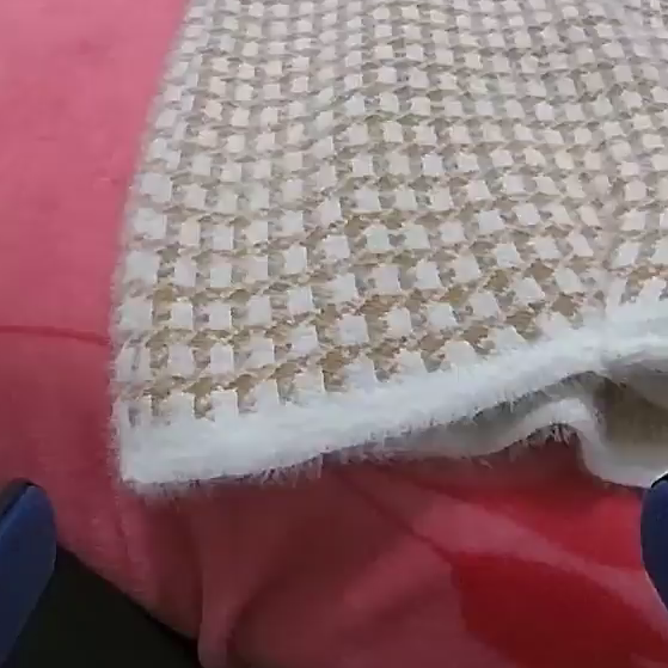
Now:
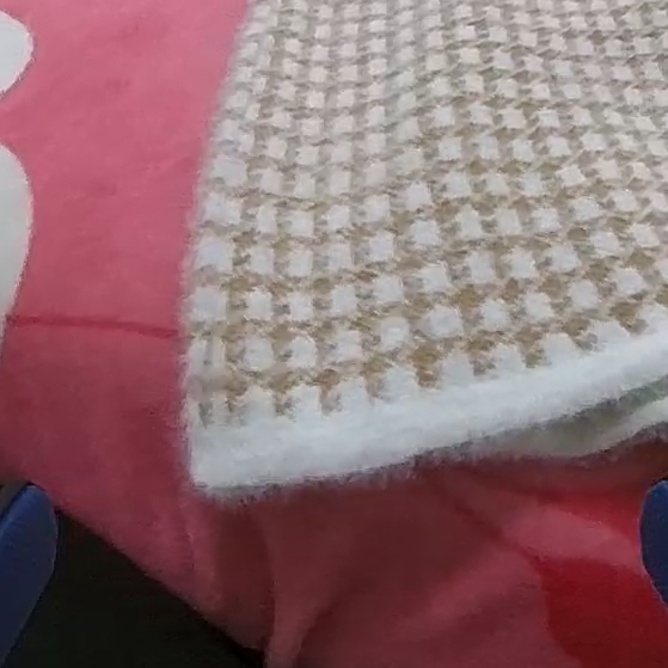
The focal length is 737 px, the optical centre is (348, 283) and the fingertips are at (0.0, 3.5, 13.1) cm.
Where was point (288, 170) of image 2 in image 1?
[212, 186]
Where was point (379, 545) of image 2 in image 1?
[298, 539]
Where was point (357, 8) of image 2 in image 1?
[285, 26]
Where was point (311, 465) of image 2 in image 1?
[230, 464]
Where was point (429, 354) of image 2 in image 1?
[337, 360]
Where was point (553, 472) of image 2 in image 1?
[458, 470]
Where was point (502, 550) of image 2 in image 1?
[413, 543]
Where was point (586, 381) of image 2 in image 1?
[485, 385]
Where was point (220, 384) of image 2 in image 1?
[146, 388]
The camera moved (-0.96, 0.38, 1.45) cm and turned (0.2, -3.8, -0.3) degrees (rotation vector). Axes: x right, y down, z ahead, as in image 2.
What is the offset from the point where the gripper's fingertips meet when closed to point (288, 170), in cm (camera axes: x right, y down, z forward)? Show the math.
Match in image 1: (212, 186)
Lens distortion: too large to triangulate
Depth ≈ 21.9 cm
Right of the camera = (x - centre x) · depth / focal length = (288 - 348) · 21.9 / 737 = -1.8 cm
Down from the camera = (y - centre y) · depth / focal length = (170 - 283) · 21.9 / 737 = -3.4 cm
From the fingertips = (right, down, depth) - fingertips = (-1.8, -3.4, 21.9) - (0.0, 3.5, 13.1) = (-1.8, -6.9, 8.8) cm
Would closing now pinch that exact spot? no
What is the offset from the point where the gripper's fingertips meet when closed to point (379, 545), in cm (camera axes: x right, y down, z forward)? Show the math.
Match in image 1: (298, 539)
Lens distortion: too large to triangulate
Depth ≈ 18.6 cm
Right of the camera ≈ 0.8 cm
Down from the camera ≈ 6.9 cm
From the fingertips = (right, down, depth) - fingertips = (0.8, 6.9, 18.6) - (0.0, 3.5, 13.1) = (0.8, 3.4, 5.5) cm
Would closing now pinch that exact spot? no
